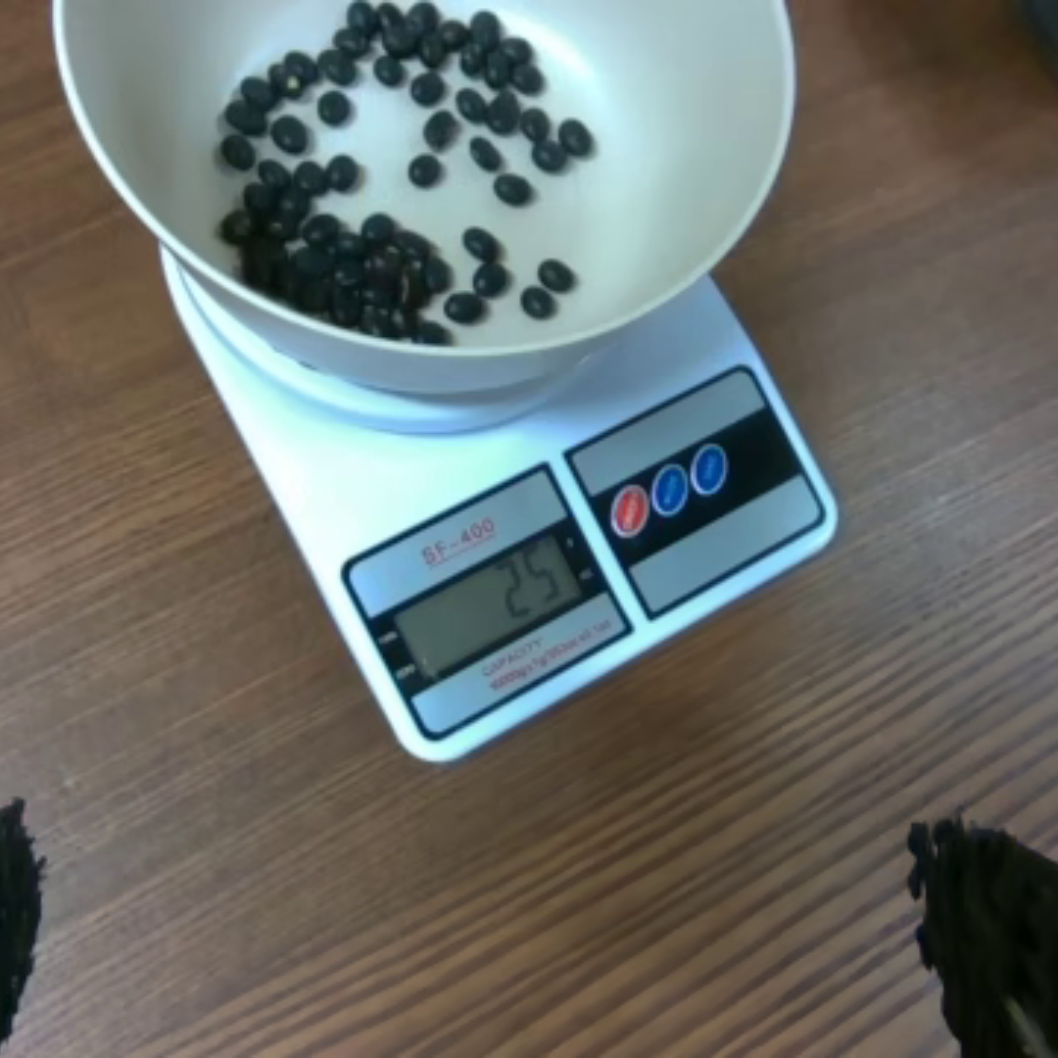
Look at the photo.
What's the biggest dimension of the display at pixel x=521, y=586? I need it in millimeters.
It's about 52 mm long.
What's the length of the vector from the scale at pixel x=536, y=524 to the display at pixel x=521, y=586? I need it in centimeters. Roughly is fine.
roughly 2 cm
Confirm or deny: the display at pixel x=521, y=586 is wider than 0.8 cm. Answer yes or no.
yes
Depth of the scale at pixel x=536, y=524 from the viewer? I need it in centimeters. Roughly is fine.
I'd estimate 28 cm.
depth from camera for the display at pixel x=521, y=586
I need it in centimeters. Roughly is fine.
I'd estimate 27 cm.
